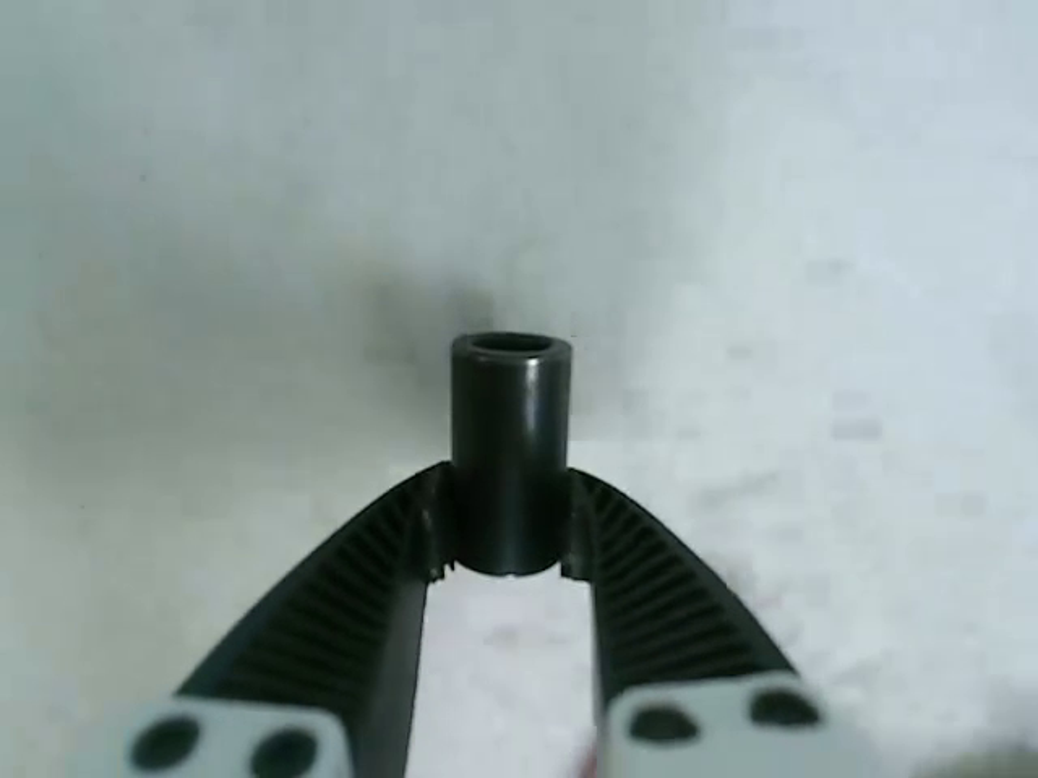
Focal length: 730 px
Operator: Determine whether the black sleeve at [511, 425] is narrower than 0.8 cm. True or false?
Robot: false
